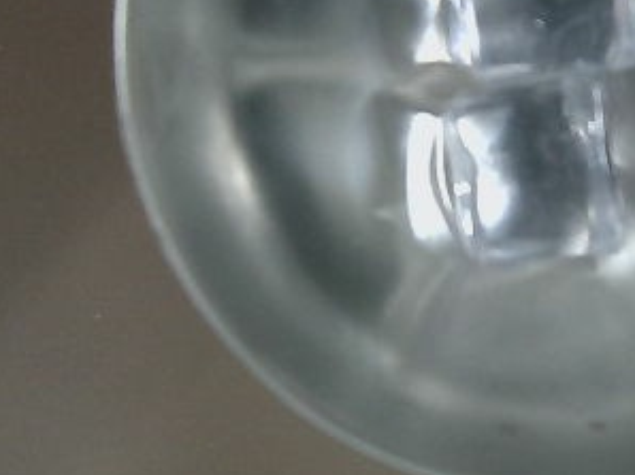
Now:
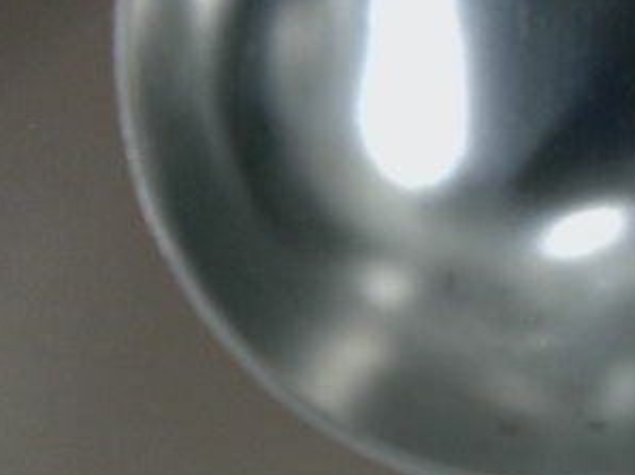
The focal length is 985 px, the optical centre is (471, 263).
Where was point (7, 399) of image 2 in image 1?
out of view
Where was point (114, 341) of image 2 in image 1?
out of view
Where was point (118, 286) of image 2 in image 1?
out of view
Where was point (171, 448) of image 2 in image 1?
out of view
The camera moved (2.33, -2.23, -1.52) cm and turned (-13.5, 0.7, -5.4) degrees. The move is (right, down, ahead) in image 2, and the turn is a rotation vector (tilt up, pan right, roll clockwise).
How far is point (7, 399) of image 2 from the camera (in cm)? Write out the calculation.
In image 1: out of view, so can't triangulate
Depth by eye ≈ 37.0 cm
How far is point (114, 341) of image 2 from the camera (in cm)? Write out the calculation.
In image 1: out of view, so can't triangulate
Depth by eye ≈ 36.3 cm
